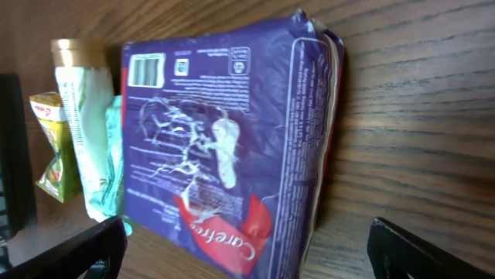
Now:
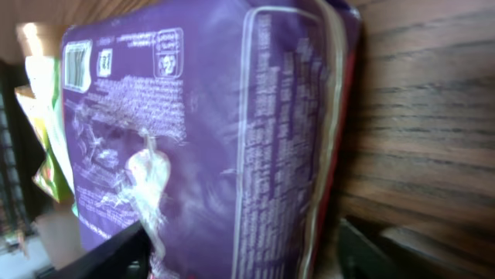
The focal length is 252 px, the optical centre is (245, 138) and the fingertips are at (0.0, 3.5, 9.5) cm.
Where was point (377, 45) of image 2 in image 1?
[355, 61]
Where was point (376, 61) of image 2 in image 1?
[354, 71]
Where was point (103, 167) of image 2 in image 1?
[169, 141]
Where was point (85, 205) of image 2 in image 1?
[138, 178]
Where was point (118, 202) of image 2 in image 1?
[175, 169]
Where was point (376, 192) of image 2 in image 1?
[356, 155]
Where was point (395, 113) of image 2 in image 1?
[366, 103]
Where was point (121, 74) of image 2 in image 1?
[198, 74]
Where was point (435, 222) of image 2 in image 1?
[391, 168]
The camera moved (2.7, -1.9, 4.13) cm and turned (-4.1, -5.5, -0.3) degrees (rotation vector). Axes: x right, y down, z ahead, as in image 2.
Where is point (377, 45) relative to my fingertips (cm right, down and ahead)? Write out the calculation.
Match in image 1: (355, 61)
Lens distortion: small
Corrected for the turn = (355, 61) rotated by (4.1, 5.5, 0.3) degrees = (389, 37)
Disparity in x = 389 - 377 = 12 px
Pixels from centre = 389 - 245 = 144 px
Depth = (focal length * move right - pixels from centre * move ahead) / disparity = (252 * 2.7 - 144 * 4.13) / 12 = (680.4 - 594.72) / 12 = 85.68 / 12 = 7.1 cm
Right of the camera = (x - centre x) * depth / focal length = (377 - 245) * 7.1 / 252 = 3.7 cm
Down from the camera = (y - centre y) * depth / focal length = (45 - 138) * 7.1 / 252 = -2.6 cm
Offset = (right, down, depth) - fingertips = (3.7, -2.6, 7.1) - (0.0, 3.5, 9.5) = (3.7, -6.1, -2.4) cm
Between the fingers? no
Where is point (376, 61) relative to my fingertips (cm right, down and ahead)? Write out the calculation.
Match in image 1: (354, 71)
Lens distortion: small
Corrected for the turn = (354, 71) rotated by (4.1, 5.5, 0.3) degrees = (387, 48)
Disparity in y = 48 - 61 = -13 px
Pixels from centre = 48 - 138 = -90 px
Depth = (focal length * move down - pixels from centre * move ahead) / disparity = (252 * (-1.9) - (-90) * 4.13) / (-13) = (-478.8 - (-371.7)) / (-13) = -107.1 / (-13) = 8.2 cm
Right of the camera = (x - centre x) * depth / focal length = (376 - 245) * 8.2 / 252 = 4.3 cm
Down from the camera = (y - centre y) * depth / focal length = (61 - 138) * 8.2 / 252 = -2.5 cm
Offset = (right, down, depth) - fingertips = (4.3, -2.5, 8.2) - (0.0, 3.5, 9.5) = (4.3, -6.0, -1.3) cm
Between the fingers? no
